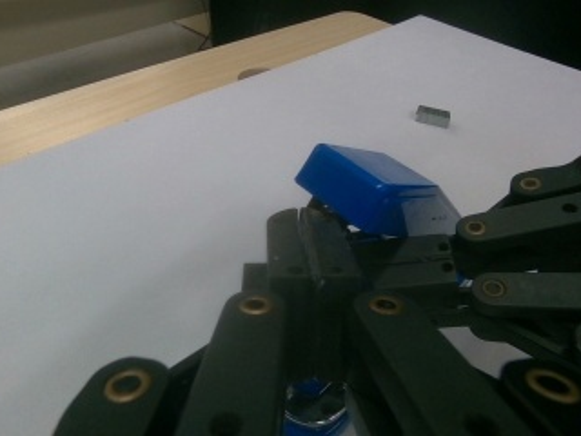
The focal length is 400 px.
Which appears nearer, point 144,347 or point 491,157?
point 144,347

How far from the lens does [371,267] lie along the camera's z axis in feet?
0.34

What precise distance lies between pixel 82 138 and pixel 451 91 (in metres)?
0.30

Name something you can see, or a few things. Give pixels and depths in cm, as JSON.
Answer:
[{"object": "lid", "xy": [369, 186], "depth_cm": 9.5}, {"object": "staple block", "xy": [431, 115], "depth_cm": 30.3}]

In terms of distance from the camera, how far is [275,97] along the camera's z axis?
1.011 ft

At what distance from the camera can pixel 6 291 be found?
0.531ft

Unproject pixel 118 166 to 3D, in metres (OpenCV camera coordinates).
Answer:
(-0.103, -0.031, 0.228)

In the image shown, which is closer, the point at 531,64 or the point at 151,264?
the point at 151,264

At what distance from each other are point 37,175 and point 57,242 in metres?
0.06

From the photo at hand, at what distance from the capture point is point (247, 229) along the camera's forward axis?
20.7cm

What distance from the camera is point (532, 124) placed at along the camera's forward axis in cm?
32.6

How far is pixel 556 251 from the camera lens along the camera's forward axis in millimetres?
115

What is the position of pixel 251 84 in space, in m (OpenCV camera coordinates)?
(-0.032, -0.108, 0.318)

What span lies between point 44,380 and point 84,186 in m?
0.11

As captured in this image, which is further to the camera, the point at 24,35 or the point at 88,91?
the point at 24,35

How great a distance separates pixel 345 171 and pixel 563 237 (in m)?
0.06

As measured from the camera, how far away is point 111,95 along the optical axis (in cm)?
32.4

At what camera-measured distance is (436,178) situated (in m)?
0.26
